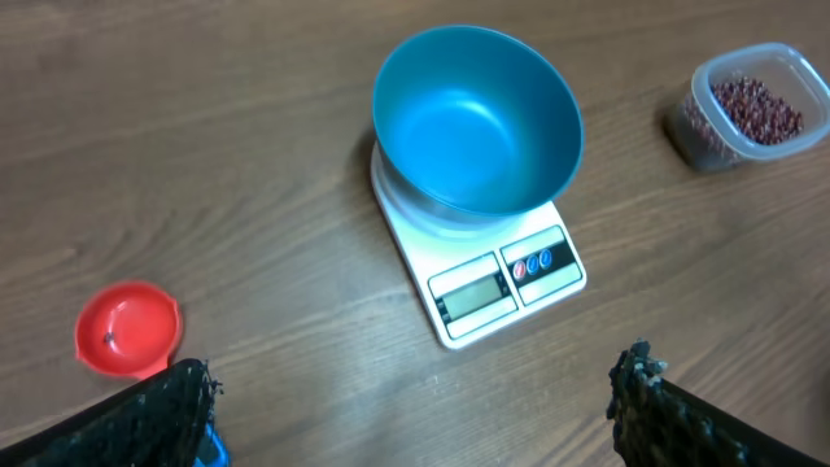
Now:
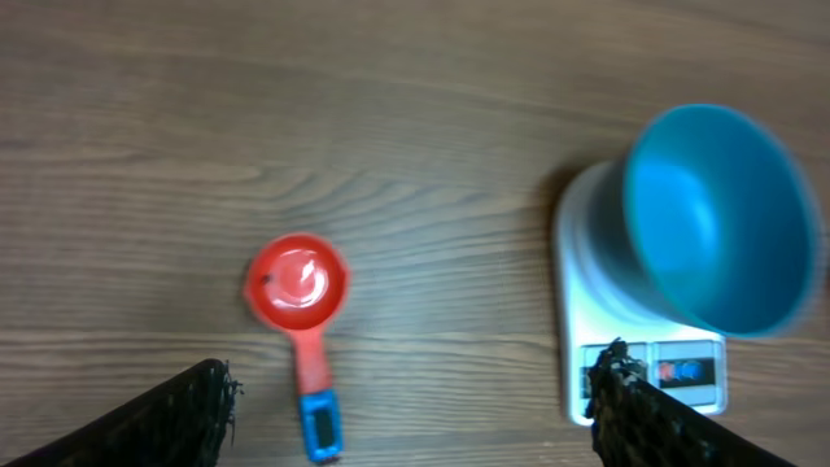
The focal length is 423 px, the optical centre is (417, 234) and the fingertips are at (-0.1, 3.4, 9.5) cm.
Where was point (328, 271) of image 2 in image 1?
[156, 308]
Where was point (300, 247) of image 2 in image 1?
[119, 297]
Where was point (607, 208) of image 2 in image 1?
[382, 155]
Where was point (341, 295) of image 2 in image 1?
[176, 325]
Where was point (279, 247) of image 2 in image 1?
[99, 305]
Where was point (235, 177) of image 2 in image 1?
[50, 262]
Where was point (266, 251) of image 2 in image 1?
[88, 313]
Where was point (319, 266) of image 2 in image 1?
[145, 307]
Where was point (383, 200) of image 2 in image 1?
[203, 227]
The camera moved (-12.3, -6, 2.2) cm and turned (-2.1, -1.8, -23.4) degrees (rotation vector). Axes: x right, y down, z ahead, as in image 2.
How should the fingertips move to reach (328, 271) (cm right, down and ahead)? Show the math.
In image 1: (156, 308)
Lens distortion: small
With the camera's turn undone = (156, 308) rotated by (2.1, 1.8, 23.4) degrees = (169, 187)
Shift in x = 169 − 328 = -159 px
Pixels from centre = 169 − 417 = -248 px
Depth = (focal length × move right − pixels from centre × move ahead) / shift = (423 × (-12.3) − (-248) × 2.2) / (-159) = (-5202.9 − (-545.6)) / (-159) = -4657.3 / (-159) = 29.3 cm
Right of the camera = (x − centre x) × depth / focal length = (328 − 417) × 29.3 / 423 = -6.2 cm
Down from the camera = (y − centre y) × depth / focal length = (271 − 234) × 29.3 / 423 = 2.6 cm
From the fingertips = (right, down, depth) − fingertips = (-6.2, 2.6, 29.3) − (-0.1, 3.4, 9.5) = (-6.1, -0.8, 19.8) cm
Is that point where the fingertips would close? no
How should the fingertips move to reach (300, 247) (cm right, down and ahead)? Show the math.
In image 1: (119, 297)
Lens distortion: small
With the camera's turn undone = (119, 297) rotated by (2.1, 1.8, 23.4) degrees = (141, 162)
Shift in x = 141 − 300 = -159 px
Pixels from centre = 141 − 417 = -276 px
Depth = (focal length × move right − pixels from centre × move ahead) / shift = (423 × (-12.3) − (-276) × 2.2) / (-159) = (-5202.9 − (-607.2)) / (-159) = -4595.7 / (-159) = 28.9 cm
Right of the camera = (x − centre x) × depth / focal length = (300 − 417) × 28.9 / 423 = -8.0 cm
Down from the camera = (y − centre y) × depth / focal length = (247 − 234) × 28.9 / 423 = 0.9 cm
From the fingertips = (right, down, depth) − fingertips = (-8.0, 0.9, 28.9) − (-0.1, 3.4, 9.5) = (-7.9, -2.5, 19.4) cm
Is that point where the fingertips would close? no
